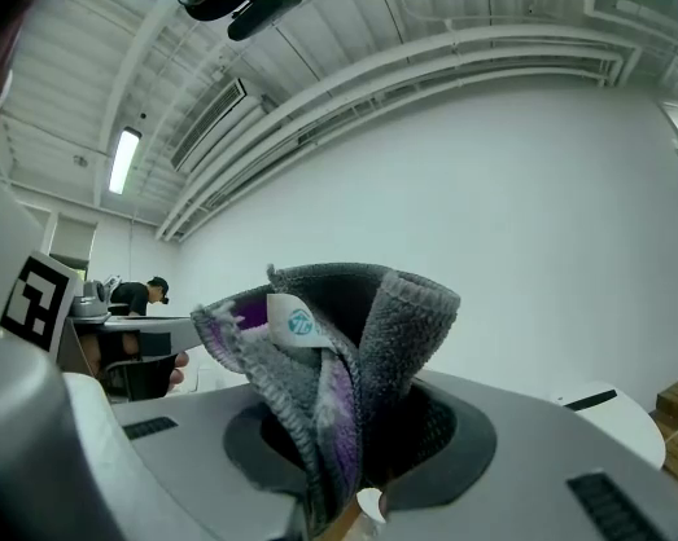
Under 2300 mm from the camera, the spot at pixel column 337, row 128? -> Yep
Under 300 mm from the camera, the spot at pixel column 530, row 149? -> Nope
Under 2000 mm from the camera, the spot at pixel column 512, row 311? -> Yep
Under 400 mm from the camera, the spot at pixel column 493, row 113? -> Nope
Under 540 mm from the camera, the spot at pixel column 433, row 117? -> Nope
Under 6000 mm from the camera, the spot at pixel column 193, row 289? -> Yep
